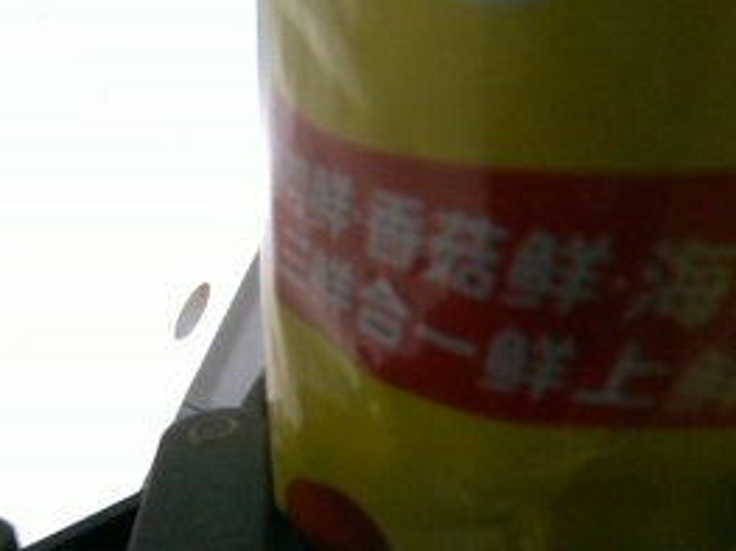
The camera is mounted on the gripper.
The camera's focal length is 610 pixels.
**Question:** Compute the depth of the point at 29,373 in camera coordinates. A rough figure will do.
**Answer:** 33 cm.

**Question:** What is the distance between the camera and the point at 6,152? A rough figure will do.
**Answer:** 25 cm.

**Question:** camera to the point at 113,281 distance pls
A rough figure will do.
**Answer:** 37 cm.

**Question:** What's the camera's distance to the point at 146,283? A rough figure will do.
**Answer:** 42 cm.

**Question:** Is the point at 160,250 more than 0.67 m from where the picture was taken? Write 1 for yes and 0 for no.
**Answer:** 0

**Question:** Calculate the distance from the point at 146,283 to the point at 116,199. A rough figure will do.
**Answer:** 9 cm.

